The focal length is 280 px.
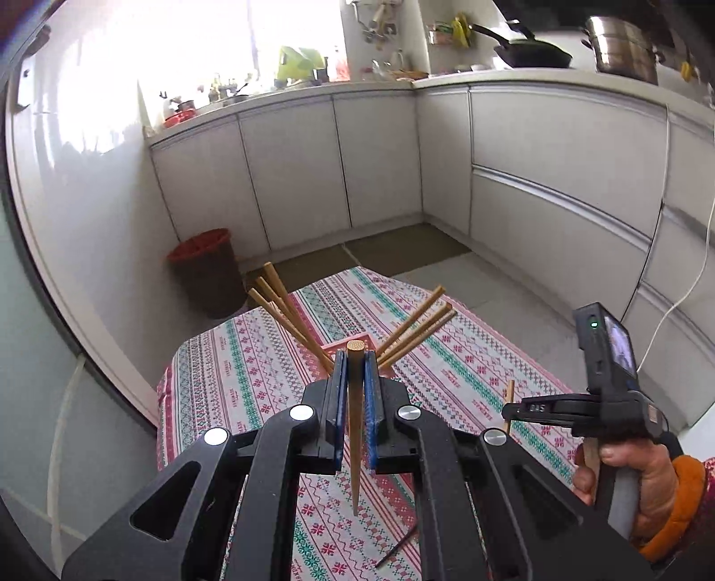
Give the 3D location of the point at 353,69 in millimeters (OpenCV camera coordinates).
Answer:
(-24, -1378, 1293)

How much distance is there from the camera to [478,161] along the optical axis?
0.872m

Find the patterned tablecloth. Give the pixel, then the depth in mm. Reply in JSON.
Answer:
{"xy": [447, 371], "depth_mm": 393}

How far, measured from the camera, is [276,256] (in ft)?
4.128

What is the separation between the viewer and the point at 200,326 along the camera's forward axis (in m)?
0.973

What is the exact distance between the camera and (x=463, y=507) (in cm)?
4.3

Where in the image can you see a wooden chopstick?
[356, 429]

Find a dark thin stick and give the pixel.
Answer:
(393,549)

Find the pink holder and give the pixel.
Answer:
[368,339]

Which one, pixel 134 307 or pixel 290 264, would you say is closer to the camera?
pixel 134 307

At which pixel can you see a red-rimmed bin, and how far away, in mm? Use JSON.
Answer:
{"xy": [207, 267], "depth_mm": 877}

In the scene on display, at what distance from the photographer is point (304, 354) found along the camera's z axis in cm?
46.0

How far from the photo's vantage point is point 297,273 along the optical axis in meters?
1.190

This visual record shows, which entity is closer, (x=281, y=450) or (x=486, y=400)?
(x=281, y=450)

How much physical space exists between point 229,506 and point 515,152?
0.978 meters

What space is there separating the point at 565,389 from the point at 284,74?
164.3cm

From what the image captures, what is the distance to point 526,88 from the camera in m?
0.520

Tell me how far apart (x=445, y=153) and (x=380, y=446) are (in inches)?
47.78

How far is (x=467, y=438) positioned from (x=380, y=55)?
196.5 cm

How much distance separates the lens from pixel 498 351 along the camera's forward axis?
0.402 metres

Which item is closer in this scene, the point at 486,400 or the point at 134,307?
the point at 486,400

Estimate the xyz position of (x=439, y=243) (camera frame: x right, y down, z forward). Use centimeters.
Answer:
(38.7, -23.3, 125.7)
